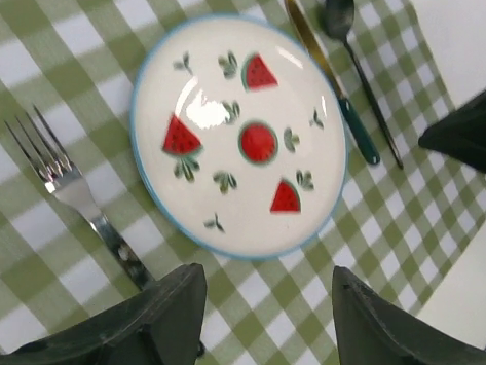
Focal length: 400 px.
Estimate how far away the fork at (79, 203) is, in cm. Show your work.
True size: about 12.5 cm
Edge pixels: (24, 122), (128, 276)
Apparent size = sqrt((128 - 24)^2 + (276 - 122)^2) = 186 px
Distance from the camera = focal length * true size / apparent size = 400 * 12.5 / 186 = 26.9 cm
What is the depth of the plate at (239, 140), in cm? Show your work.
True size: about 20.4 cm
Edge pixels: (182, 24), (293, 248)
Apparent size = sqrt((293 - 182)^2 + (248 - 24)^2) = 250 px
Distance from the camera = focal length * true size / apparent size = 400 * 20.4 / 250 = 32.6 cm
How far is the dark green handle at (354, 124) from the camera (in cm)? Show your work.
True size: about 7.7 cm
Edge pixels: (342, 98), (374, 163)
Apparent size = sqrt((374 - 342)^2 + (163 - 98)^2) = 72 px
Distance from the camera = focal length * true size / apparent size = 400 * 7.7 / 72 = 42.8 cm
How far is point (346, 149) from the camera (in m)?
0.393
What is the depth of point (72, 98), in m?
0.282
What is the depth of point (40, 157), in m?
0.267
